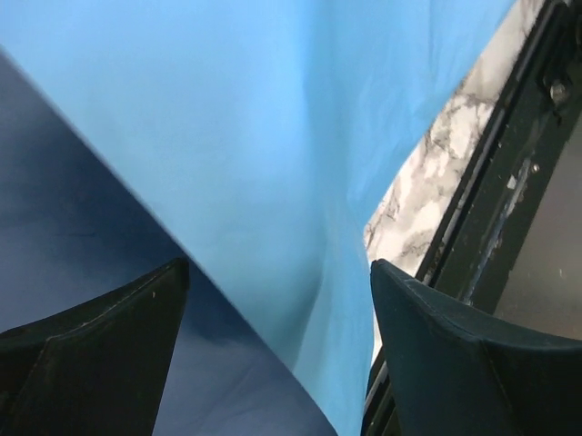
How much distance separates the camera from the point at <422, 420>?
Answer: 3.5 in
Can you tell how far the point at <158, 299> is from the camera?
Answer: 4.5 in
Work out how far the point at <415, 285> is from the camera's viewpoint.
Answer: 4.3 in
Please compare the point at <411, 393> and the point at <527, 36> and say which is nearer to the camera.
Answer: the point at <411, 393>
what is distance between the point at <422, 420> and the point at <158, 299>
Answer: 3.3 in
